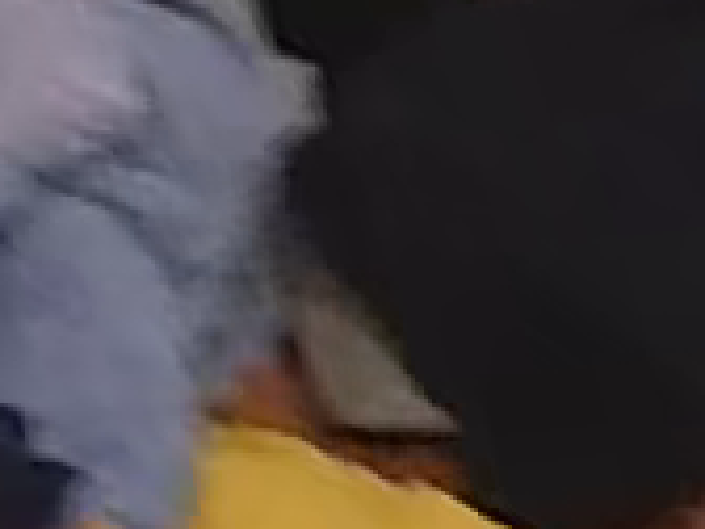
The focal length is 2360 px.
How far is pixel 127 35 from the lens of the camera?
43.45 inches

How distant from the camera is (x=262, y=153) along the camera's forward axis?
1.07 metres

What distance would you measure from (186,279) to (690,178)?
226 mm

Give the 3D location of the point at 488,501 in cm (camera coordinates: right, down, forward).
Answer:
(5.9, 10.2, 101.7)

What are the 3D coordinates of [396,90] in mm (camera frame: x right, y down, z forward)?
(20, -80, 1089)

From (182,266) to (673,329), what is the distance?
0.22 metres

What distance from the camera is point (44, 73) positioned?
3.528ft

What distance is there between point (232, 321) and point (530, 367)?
0.13 m

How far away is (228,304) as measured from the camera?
104.9cm

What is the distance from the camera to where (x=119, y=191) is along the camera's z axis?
1.05 m

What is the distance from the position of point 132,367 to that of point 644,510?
0.23 m

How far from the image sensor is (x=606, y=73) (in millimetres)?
1058

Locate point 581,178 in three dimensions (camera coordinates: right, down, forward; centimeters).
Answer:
(10.2, -3.8, 104.8)

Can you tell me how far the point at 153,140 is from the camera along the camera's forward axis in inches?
41.87

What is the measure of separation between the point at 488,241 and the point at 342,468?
118 millimetres

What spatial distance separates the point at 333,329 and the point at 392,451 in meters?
0.06

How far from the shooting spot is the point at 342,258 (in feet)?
3.44

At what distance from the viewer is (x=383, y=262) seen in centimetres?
104.7
